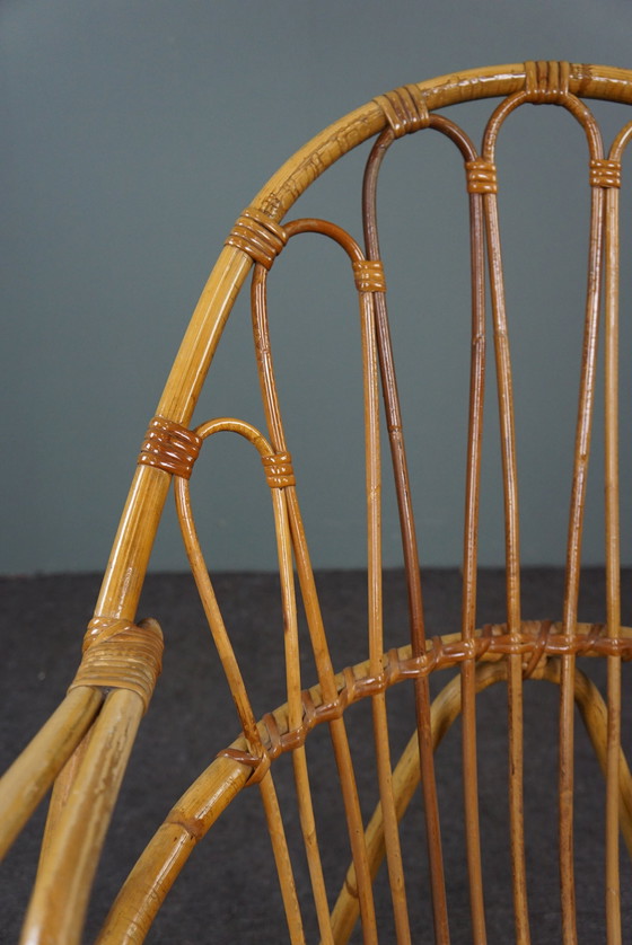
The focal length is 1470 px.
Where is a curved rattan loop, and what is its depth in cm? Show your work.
Pixel: (205, 580)
Opposite edges: (209, 421), (256, 779)
Size in pixels = √((256 - 209)² + (779 - 421)²) = 361 px
True size ≈ 20.6 cm
Depth = focal length × true size / size in pixels = 1470 × 20.6 / 361 = 83.9 cm
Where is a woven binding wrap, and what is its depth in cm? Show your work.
Pixel: (121, 656)
Opposite edges: (81, 660), (161, 655)
Size in pixels = √((161 - 81)² + (660 - 655)²) = 80 px
True size ≈ 4.2 cm
Depth = focal length × true size / size in pixels = 1470 × 4.2 / 80 = 77.2 cm
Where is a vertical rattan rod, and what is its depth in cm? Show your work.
Pixel: (576, 554)
Opposite edges: (564, 937), (593, 187)
Size in pixels = √((593 - 564)² + (937 - 187)²) = 751 px
True size ≈ 50.1 cm
Depth = focal length × true size / size in pixels = 1470 × 50.1 / 751 = 98.1 cm
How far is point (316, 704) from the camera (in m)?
0.90
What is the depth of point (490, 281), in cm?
98.2
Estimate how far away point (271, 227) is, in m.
0.87
